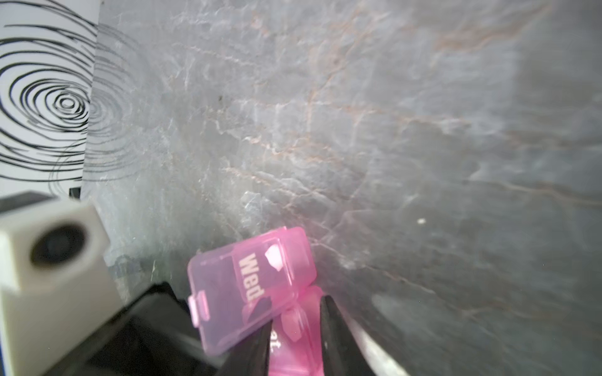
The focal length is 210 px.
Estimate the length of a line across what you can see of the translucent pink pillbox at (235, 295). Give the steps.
Physical size ~ 5.7 cm
Endpoints: (190, 310), (315, 270)
Apparent size = sqrt((315 - 190)**2 + (310 - 270)**2) = 131 px
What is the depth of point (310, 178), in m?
0.109
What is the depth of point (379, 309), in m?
0.090
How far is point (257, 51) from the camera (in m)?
0.128
